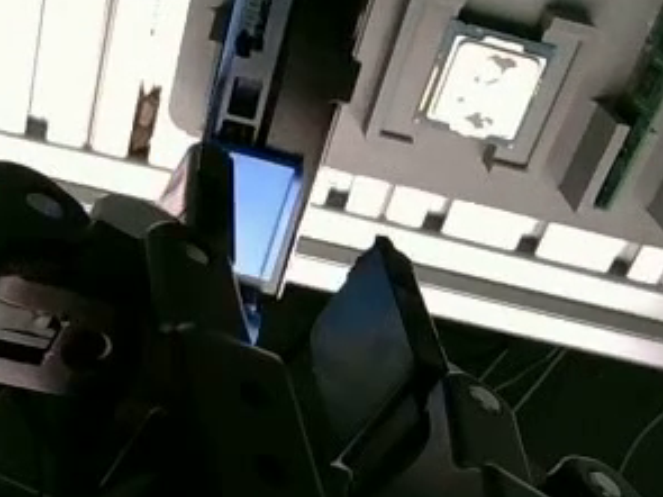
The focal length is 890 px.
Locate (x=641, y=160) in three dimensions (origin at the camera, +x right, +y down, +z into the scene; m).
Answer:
(0.104, -0.029, 0.317)

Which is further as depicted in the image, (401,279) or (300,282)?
(300,282)

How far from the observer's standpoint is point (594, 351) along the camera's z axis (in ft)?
1.29

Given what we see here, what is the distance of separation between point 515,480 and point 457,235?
0.26 m

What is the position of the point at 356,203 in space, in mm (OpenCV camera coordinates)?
(9, -17, 355)

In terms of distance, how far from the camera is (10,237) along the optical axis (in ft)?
0.32

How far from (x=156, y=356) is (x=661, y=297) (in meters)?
0.32

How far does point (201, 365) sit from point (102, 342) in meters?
0.03

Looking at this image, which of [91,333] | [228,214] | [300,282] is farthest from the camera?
[300,282]

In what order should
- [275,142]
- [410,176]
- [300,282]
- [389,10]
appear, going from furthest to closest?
[300,282]
[410,176]
[389,10]
[275,142]

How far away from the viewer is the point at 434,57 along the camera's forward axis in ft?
1.03

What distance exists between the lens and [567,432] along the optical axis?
1523 mm

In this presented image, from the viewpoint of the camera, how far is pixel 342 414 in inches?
5.53

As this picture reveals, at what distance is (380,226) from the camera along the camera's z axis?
1.183 ft

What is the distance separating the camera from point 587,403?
4.906ft

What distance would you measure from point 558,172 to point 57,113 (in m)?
0.19

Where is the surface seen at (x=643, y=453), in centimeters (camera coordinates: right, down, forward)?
(52.2, 34.7, 155.0)

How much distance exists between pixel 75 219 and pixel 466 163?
0.807 feet

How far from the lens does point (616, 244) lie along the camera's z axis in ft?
1.21

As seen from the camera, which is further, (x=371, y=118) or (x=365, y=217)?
(x=365, y=217)

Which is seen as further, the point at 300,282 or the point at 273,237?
the point at 300,282

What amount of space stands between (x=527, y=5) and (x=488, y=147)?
0.05m

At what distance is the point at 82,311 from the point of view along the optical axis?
11.1cm
